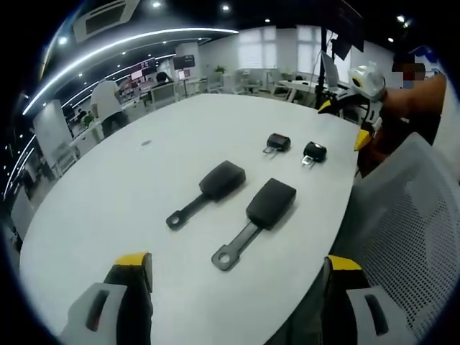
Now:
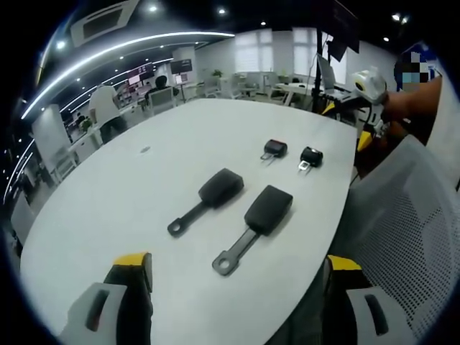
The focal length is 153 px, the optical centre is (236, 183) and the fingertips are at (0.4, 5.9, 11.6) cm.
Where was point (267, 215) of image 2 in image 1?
[269, 209]
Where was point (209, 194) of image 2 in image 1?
[210, 187]
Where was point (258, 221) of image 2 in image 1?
[260, 215]
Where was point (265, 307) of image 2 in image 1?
[266, 305]
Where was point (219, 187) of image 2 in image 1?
[221, 179]
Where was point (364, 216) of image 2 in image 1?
[366, 214]
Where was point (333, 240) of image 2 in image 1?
[337, 236]
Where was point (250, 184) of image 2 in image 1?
[252, 177]
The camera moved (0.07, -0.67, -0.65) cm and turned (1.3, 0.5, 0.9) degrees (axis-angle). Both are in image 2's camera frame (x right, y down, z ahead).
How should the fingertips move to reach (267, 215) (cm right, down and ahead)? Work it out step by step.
Match in image 1: (269, 209)
Lens distortion: small
Without the rotation = (269, 209) rotated by (-1.3, -0.5, -0.9) degrees = (268, 212)
Parallax in y = 212 − 215 = -3 px, too small to triangulate
Estimated depth ≈ 21.3 cm
Right of the camera ≈ 4.4 cm
Down from the camera ≈ 4.7 cm
From the fingertips = (right, down, depth) − fingertips = (4.4, 4.7, 21.3) − (0.4, 5.9, 11.6) = (4.0, -1.2, 9.7) cm
Would the fingertips close on that exact spot? no
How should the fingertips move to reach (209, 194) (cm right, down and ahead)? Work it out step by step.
Match in image 1: (210, 187)
Lens distortion: small
Without the rotation = (210, 187) rotated by (-1.3, -0.5, -0.9) degrees = (209, 191)
Parallax in y = 191 − 194 = -3 px, too small to triangulate
Estimated depth ≈ 24.9 cm
Right of the camera = (x − centre x) × depth ÷ focal length = (209 − 236) × 24.9 ÷ 153 = -4.4 cm
Down from the camera = (y − centre y) × depth ÷ focal length = (194 − 183) × 24.9 ÷ 153 = 1.8 cm
From the fingertips = (right, down, depth) − fingertips = (-4.4, 1.8, 24.9) − (0.4, 5.9, 11.6) = (-4.8, -4.1, 13.3) cm
Would the fingertips close on that exact spot? no
